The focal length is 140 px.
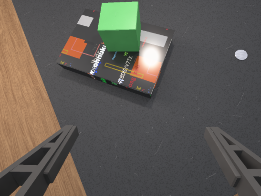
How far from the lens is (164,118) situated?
0.906 ft

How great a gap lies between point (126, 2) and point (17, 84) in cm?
152.3

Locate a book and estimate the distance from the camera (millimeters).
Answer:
[117,64], 286 millimeters

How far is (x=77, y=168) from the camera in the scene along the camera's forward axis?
277mm

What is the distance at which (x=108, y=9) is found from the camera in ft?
0.805

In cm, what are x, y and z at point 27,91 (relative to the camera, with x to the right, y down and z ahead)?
(-91.7, -6.2, 134.0)

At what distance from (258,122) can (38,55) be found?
484 millimetres

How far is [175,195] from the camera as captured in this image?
24.2cm

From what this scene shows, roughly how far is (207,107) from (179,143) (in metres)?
0.086

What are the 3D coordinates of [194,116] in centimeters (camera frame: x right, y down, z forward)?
(12.0, 3.5, 26.9)

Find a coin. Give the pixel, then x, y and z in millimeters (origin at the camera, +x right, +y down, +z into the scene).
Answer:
[241, 55], at (224, -86, 283)

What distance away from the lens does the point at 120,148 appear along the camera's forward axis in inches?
10.79

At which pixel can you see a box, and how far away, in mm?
(120, 26), 233 mm

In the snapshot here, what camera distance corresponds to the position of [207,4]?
1.072ft

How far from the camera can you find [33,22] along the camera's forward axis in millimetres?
387

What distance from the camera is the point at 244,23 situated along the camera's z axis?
30.1 cm

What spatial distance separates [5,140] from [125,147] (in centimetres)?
143.3
